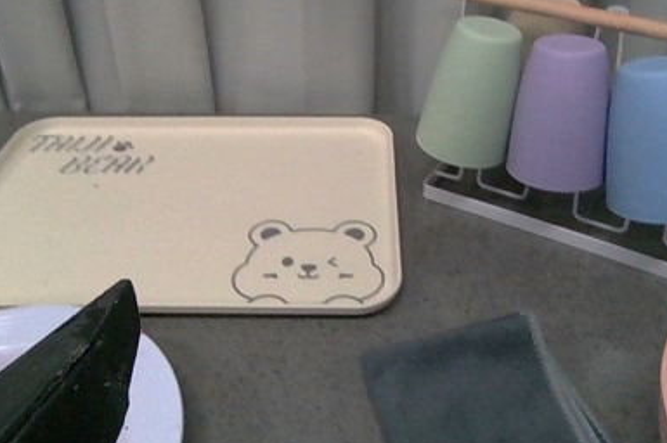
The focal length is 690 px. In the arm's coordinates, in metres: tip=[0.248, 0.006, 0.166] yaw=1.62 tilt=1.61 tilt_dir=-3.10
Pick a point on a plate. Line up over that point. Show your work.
Plate: at (146, 412)
Going straight down, the gripper lands: below the image
Error right in the image ≈ -0.133 m
Error up in the image ≈ 0.199 m
Image right, in the arm's axes = (cos(yaw), sin(yaw)) = (cos(1.62), sin(1.62)) = (-0.049, 0.999)
Image up, in the arm's axes = (-sin(yaw), cos(yaw)) = (-0.999, -0.049)
Move = error right × image right + error up × image up = -0.133 × (-0.049, 0.999) + 0.199 × (-0.999, -0.049) = (-0.192, -0.143) m
New position = tip + move = (0.248, 0.006) + (-0.192, -0.143) = (0.056, -0.137) m
Length of the move = √((-0.192)² + (-0.143)²) = 0.239 m
Lined up already (within 0.02 m)? 0.239 ≥ 0.02, so no
